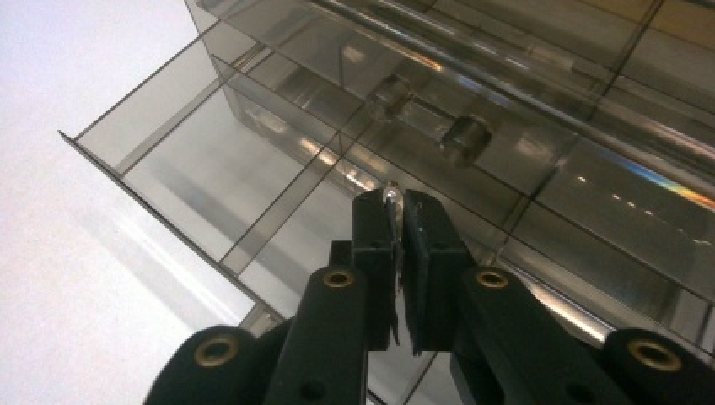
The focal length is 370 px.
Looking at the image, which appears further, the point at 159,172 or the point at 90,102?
the point at 90,102

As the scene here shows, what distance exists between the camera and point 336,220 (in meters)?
0.18

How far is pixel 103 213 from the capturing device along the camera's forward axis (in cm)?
18.7

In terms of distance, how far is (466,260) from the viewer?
7.6 centimetres

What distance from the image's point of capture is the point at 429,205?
0.09m

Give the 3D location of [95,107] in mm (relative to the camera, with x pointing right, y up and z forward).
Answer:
(-159, 58, 221)

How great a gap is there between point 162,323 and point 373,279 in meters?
0.13

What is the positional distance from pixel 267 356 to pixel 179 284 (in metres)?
0.13

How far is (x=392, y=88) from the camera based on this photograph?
0.11 metres

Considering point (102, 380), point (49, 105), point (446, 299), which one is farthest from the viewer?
point (49, 105)

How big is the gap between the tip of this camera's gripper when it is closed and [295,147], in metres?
0.11

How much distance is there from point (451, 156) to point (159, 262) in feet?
0.48

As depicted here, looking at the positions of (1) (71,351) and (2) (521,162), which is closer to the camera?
(2) (521,162)

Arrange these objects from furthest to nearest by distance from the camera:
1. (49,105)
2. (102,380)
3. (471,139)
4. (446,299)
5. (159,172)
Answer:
(49,105) → (159,172) → (102,380) → (471,139) → (446,299)

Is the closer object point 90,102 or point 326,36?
point 326,36

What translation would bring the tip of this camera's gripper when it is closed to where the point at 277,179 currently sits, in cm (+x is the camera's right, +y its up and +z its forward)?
(-5.1, 1.8, 8.4)

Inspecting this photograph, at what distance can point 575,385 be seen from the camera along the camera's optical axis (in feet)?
0.16

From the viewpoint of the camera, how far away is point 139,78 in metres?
0.23

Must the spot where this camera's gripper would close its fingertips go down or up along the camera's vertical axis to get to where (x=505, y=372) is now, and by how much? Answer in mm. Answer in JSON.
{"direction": "down", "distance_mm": 18}

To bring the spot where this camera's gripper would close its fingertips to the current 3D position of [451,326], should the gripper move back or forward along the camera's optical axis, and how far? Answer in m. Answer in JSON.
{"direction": "back", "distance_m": 0.032}

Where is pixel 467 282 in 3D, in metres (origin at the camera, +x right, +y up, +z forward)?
(0.021, -0.015, 0.070)

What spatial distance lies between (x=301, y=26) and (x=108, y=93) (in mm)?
174

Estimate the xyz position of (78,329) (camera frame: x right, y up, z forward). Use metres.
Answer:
(-0.123, -0.056, 0.160)

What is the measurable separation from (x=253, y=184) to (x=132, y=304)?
79 millimetres

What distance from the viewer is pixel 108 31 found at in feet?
0.83

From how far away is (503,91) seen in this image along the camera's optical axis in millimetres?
88

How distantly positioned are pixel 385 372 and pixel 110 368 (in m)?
0.12
